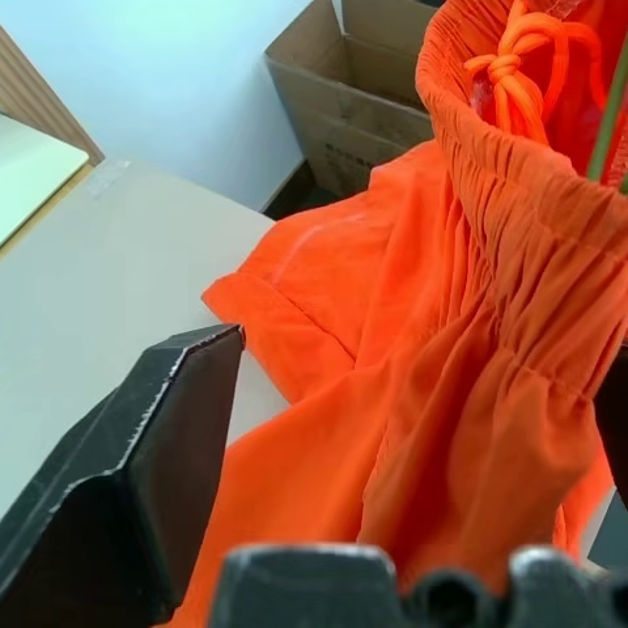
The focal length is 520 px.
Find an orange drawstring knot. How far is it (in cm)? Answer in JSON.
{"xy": [523, 107], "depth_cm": 12.0}
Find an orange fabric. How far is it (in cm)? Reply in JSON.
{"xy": [483, 297], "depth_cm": 8.9}
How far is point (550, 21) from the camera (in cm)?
12.2
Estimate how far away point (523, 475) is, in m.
0.072
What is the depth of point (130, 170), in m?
0.415
